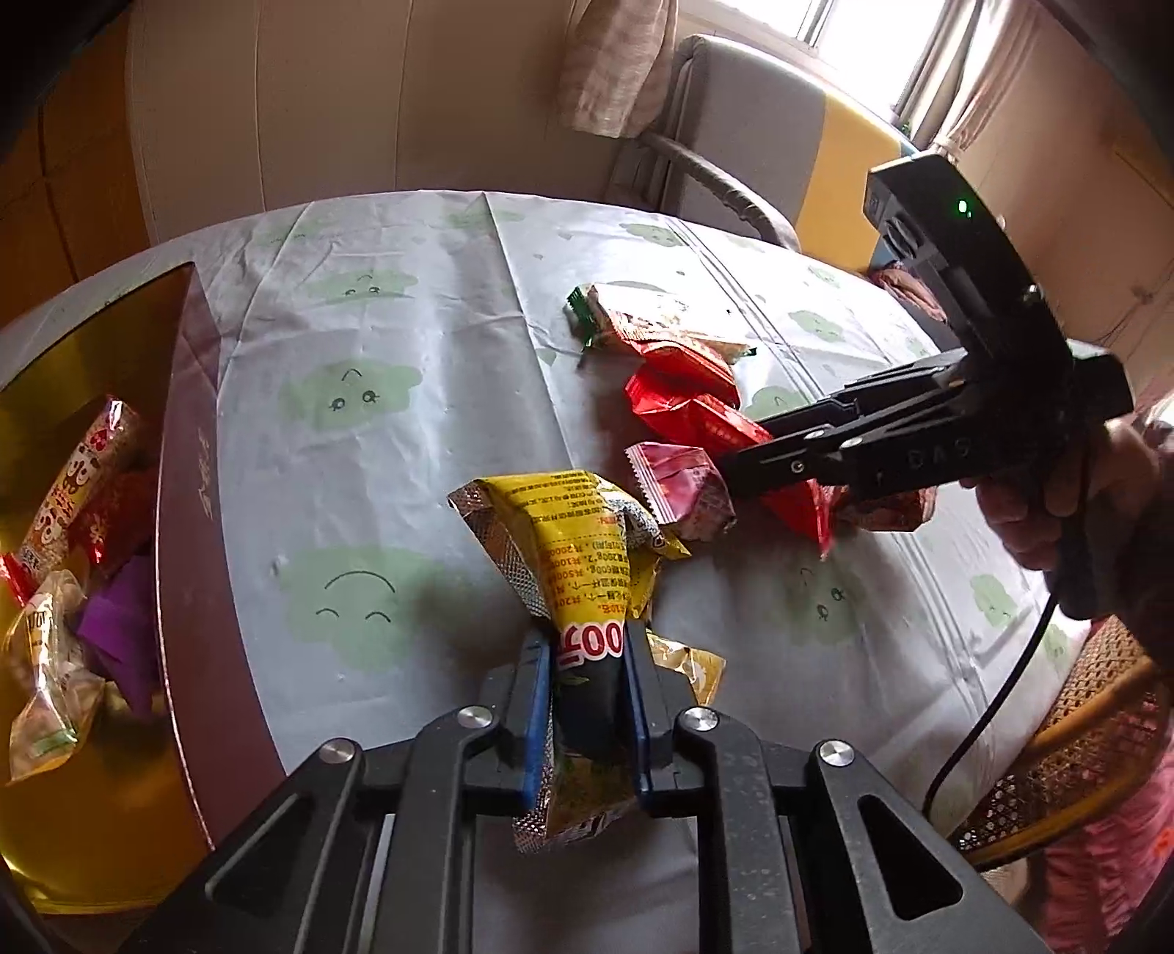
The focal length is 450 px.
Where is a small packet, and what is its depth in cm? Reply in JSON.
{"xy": [687, 494], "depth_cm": 15.7}
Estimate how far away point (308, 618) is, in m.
0.127
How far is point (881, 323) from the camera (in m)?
0.408
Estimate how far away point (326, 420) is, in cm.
16.9
